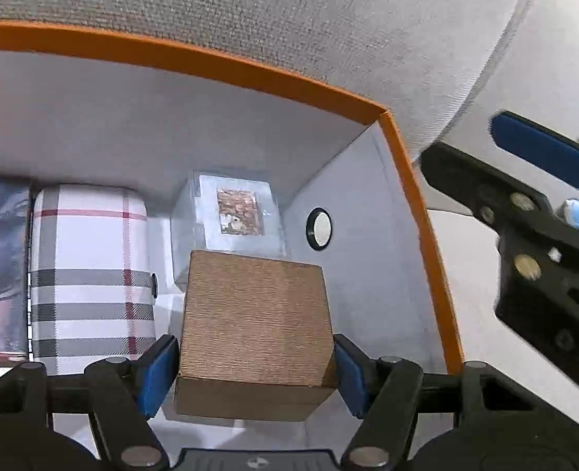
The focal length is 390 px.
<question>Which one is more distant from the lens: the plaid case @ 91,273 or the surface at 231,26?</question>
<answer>the surface at 231,26</answer>
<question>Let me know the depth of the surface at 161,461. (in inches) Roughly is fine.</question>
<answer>2 inches</answer>
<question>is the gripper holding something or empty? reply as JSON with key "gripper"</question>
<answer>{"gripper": "holding something"}</answer>
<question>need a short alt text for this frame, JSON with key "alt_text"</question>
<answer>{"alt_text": "Gripper with blue and black fingers around a brown block inside a white bin with an orange-brown rim"}</answer>
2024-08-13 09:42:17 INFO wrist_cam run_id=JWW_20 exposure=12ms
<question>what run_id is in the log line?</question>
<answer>JWW_20</answer>
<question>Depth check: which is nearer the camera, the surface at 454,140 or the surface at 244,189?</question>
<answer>the surface at 244,189</answer>
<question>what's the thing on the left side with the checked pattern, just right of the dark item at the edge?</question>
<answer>It's a flat white item with a grey and black plaid pattern, maybe a case or pouch.</answer>
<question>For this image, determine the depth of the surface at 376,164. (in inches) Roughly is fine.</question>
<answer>6 inches</answer>
